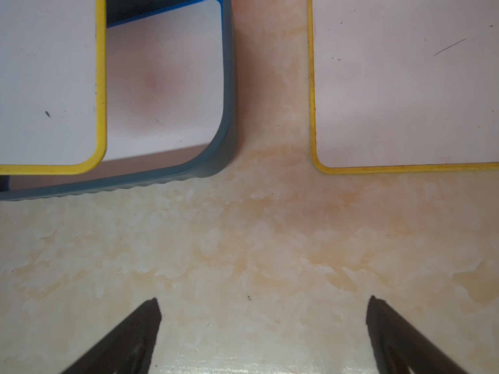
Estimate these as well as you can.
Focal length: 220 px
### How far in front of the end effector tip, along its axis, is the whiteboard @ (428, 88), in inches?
about 7.3 in

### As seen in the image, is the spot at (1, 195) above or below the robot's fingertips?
above

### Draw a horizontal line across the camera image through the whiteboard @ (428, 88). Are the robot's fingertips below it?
yes

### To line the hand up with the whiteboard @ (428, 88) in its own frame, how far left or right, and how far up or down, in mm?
172 mm right; 76 mm up

